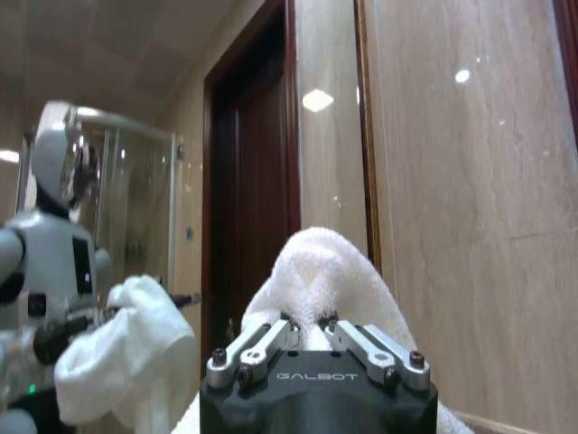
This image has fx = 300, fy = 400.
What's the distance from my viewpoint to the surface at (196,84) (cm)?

194.2 cm

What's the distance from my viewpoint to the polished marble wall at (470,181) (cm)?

68.8 cm

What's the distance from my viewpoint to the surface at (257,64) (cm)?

147.7 cm

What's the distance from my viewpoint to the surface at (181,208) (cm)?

191.3 cm

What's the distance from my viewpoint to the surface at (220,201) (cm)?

158.5 cm

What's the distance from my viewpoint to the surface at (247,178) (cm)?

147.1 cm

